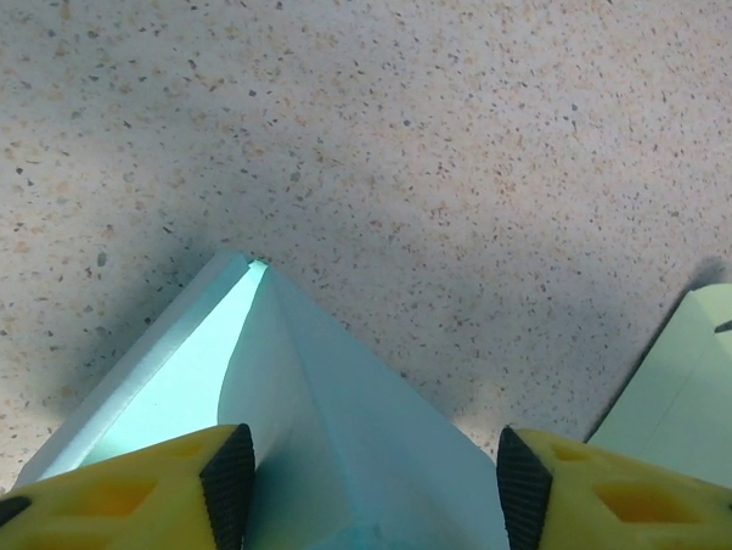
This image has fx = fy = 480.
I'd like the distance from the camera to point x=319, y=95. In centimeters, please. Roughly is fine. ~21 cm
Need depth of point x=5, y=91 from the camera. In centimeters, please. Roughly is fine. ~17 cm
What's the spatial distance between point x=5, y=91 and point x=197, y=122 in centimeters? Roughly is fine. ~7 cm
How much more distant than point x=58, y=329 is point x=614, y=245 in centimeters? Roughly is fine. ~11 cm
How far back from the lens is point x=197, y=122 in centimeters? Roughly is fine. ~19 cm
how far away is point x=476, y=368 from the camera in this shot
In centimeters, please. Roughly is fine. ~26 cm
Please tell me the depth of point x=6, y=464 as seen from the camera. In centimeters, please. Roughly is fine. ~18 cm
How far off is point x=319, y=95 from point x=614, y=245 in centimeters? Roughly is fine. ~20 cm
